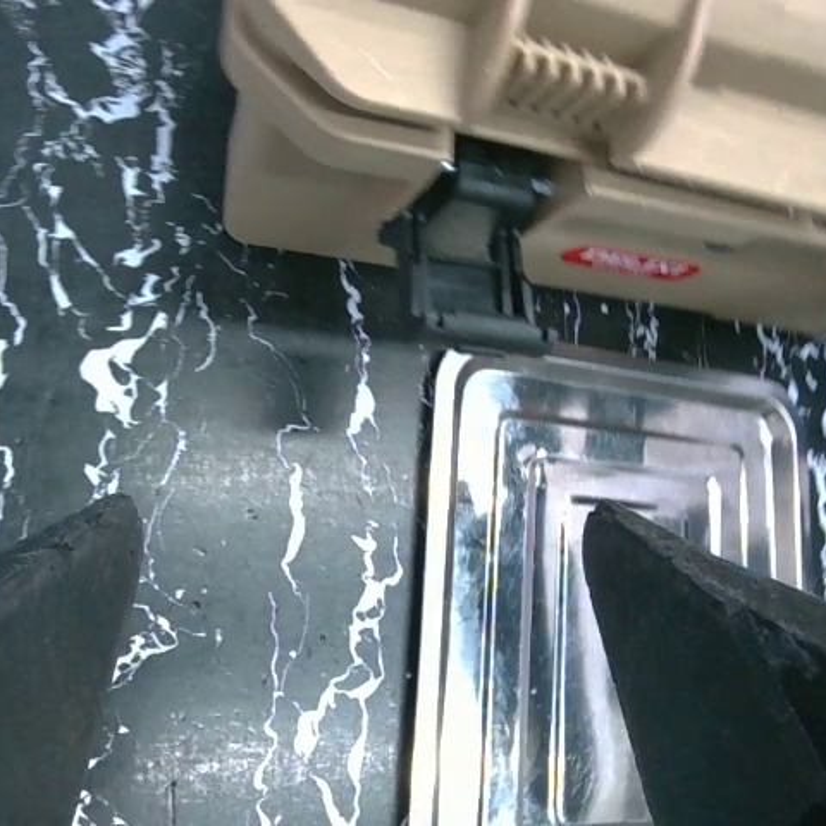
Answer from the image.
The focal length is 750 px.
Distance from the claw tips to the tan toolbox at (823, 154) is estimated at 216 mm.
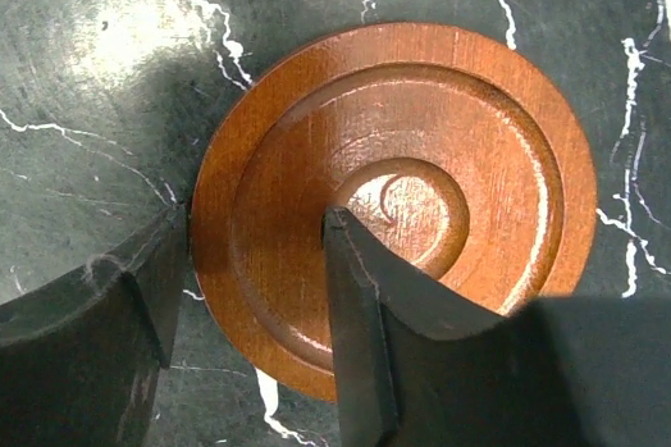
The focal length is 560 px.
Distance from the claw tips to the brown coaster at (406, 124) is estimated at 48 mm.
